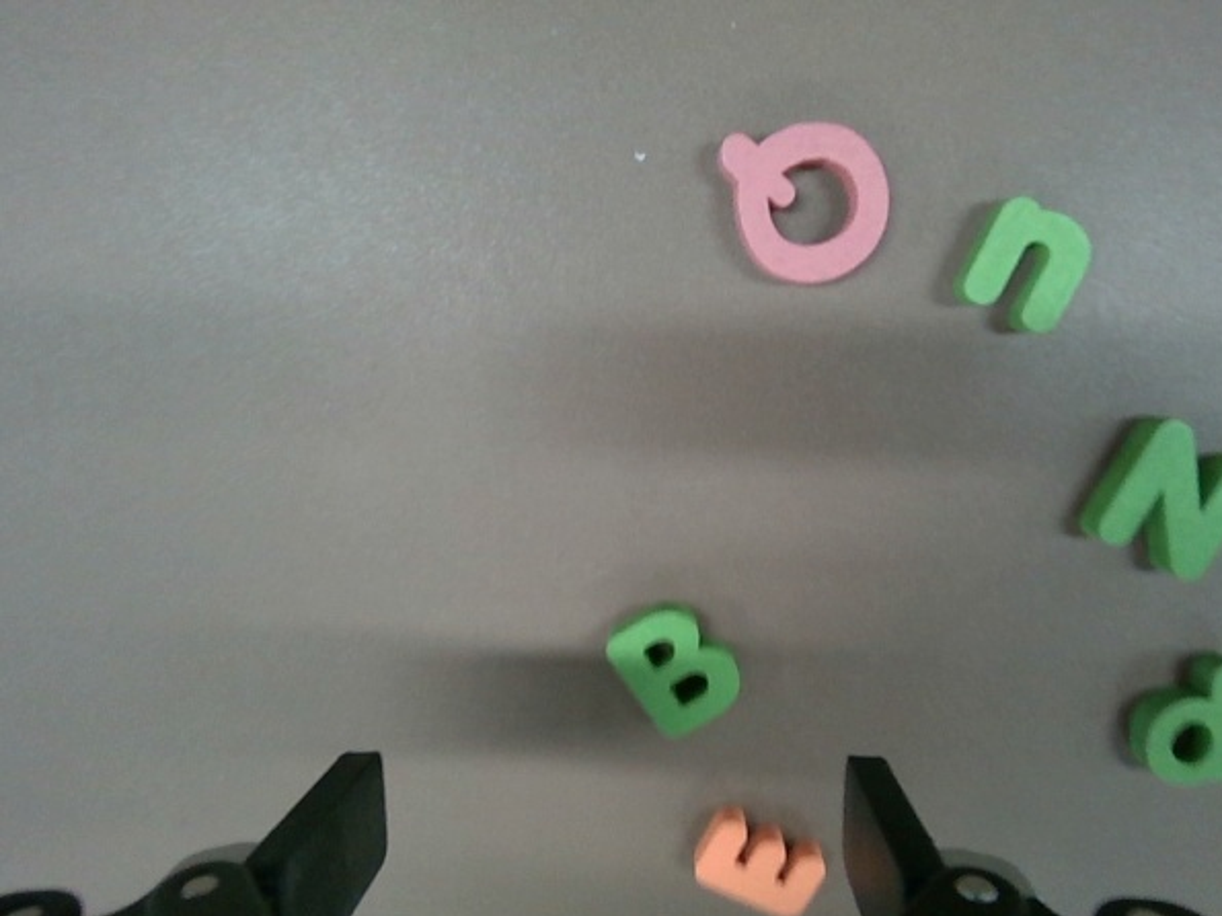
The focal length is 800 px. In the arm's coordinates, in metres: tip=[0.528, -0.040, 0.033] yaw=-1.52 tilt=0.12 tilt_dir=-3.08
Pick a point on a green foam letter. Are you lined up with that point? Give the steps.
Green foam letter: pixel (1188, 504)
Going straight down, the gripper lands at: (623, 708)
Offset right in the picture ≈ 0.134 m
Offset up in the picture ≈ 0.054 m
Picture right, in the arm's axes = (cos(yaw), sin(yaw)) = (cos(-1.52), sin(-1.52)) = (0.051, -0.999)
Picture up, in the arm's axes = (-sin(yaw), cos(yaw)) = (0.999, 0.051)
Move = offset right × picture right + offset up × picture up = 0.134 × (0.051, -0.999) + 0.054 × (0.999, 0.051) = (0.061, -0.131) m
Target = tip + move = (0.528, -0.040) + (0.061, -0.131) = (0.589, -0.171) m
Length of the move = √(0.061² + (-0.131)²) = 0.145 m
Lined up (within 0.02 m)? 0.145 ≥ 0.02, so no
